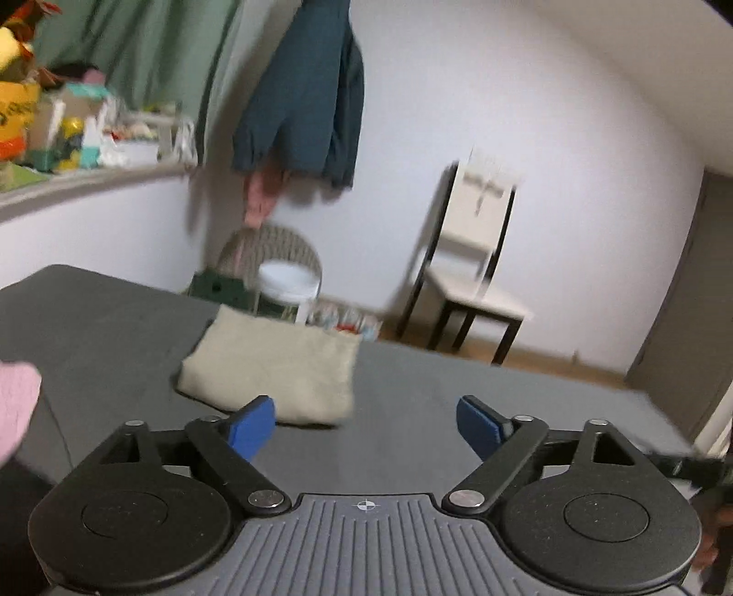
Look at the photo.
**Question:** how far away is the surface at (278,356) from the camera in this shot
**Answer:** Around 37.7 cm.

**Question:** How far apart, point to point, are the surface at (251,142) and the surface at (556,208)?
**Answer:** Around 154.4 cm.

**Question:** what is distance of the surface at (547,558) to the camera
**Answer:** Around 4.4 cm.

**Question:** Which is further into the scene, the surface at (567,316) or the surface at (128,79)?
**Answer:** The surface at (567,316).

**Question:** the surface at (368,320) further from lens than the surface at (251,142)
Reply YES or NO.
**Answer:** YES.

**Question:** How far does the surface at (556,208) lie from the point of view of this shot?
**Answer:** Around 160.2 cm.

